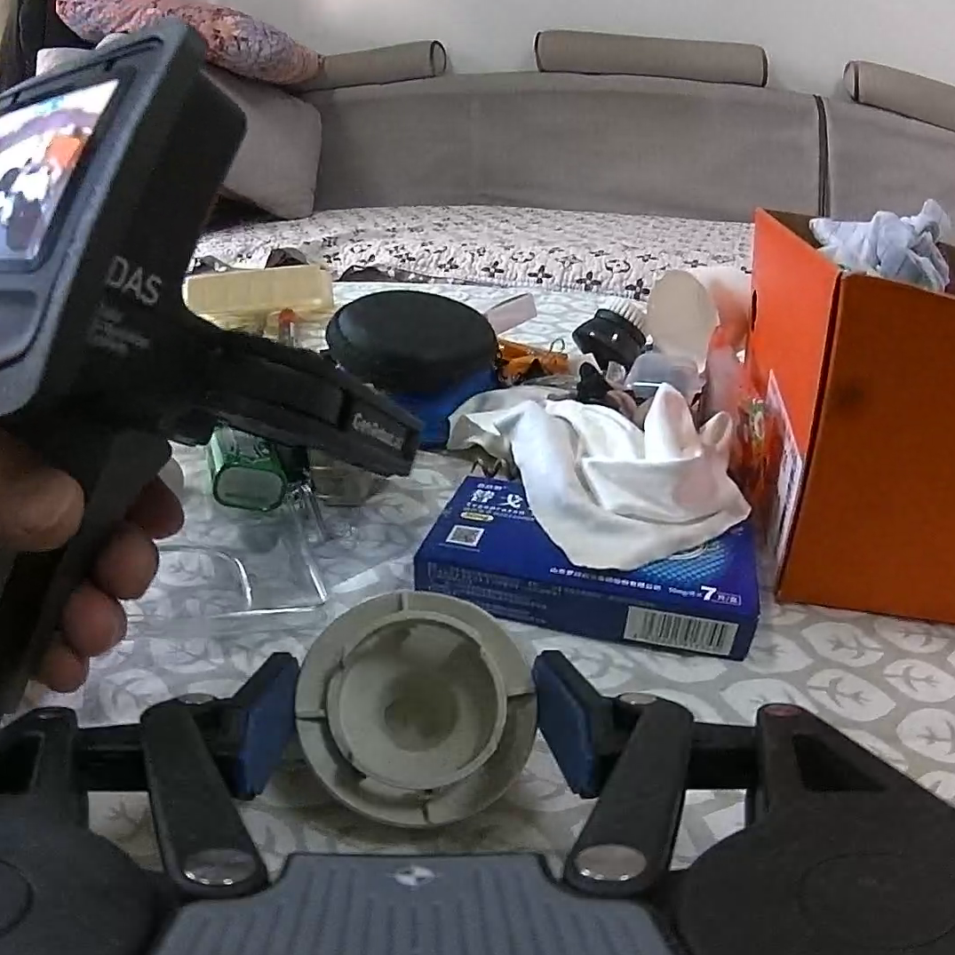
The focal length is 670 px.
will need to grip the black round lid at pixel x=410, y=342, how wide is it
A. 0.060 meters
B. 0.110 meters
A.
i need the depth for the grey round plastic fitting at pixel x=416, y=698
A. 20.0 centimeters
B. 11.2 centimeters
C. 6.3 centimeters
B.
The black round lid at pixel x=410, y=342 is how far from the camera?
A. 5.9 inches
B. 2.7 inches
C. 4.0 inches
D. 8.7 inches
D.
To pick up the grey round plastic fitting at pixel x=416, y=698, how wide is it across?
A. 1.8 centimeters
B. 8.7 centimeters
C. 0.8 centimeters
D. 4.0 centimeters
D.
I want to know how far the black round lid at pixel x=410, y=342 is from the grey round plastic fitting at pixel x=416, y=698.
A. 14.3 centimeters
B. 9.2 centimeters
A.
